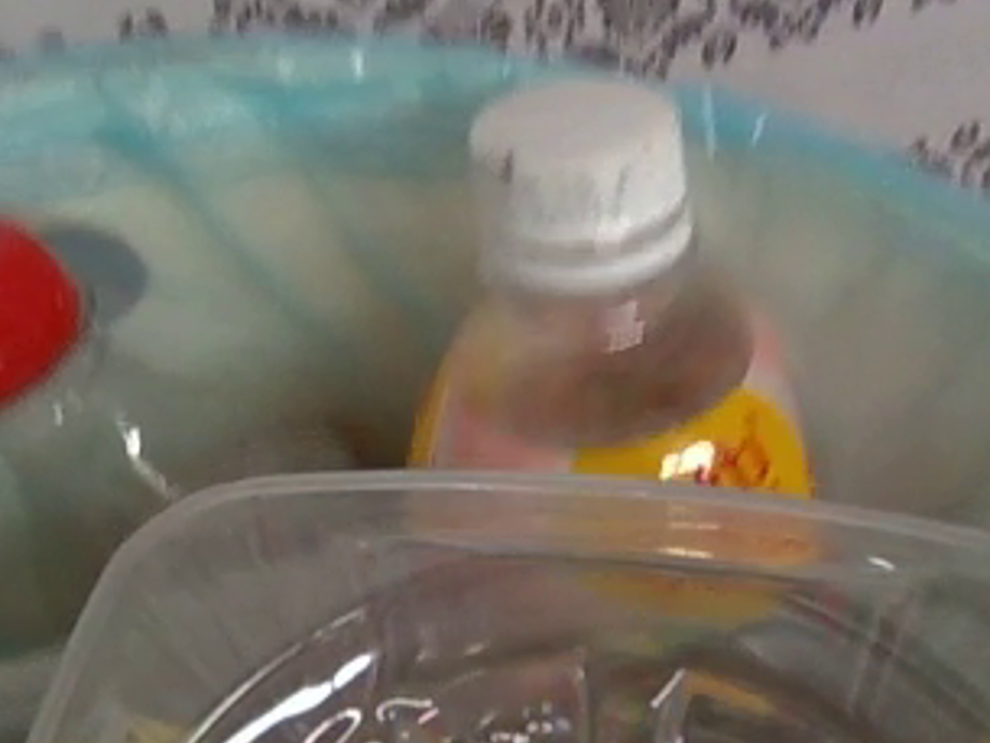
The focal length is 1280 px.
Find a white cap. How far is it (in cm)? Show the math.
Pixel: (576, 160)
Opposite edges: (478, 195), (685, 176)
Apparent size = sqrt((685 - 478)^2 + (195 - 176)^2) = 208 px
Physical size ≈ 2.9 cm
Distance from the camera = focal length * physical size / apparent size = 1280 * 2.9 / 208 = 17.8 cm
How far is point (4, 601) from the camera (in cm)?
24.2
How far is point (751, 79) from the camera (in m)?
0.448
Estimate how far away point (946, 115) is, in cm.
50.3
